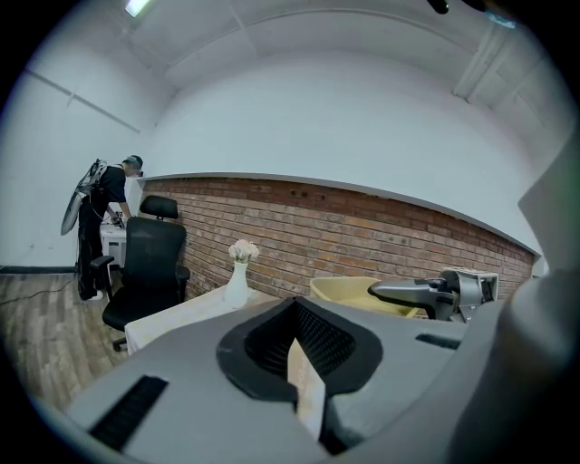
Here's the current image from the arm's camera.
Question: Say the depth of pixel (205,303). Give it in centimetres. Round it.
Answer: 49 cm

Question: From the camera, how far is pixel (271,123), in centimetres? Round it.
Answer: 78 cm

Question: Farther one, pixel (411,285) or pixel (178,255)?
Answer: Pixel (178,255)

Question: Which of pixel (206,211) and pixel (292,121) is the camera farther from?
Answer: Pixel (206,211)

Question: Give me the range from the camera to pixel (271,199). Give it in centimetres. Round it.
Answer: 90 cm

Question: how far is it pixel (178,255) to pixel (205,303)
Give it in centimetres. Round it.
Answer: 79 cm

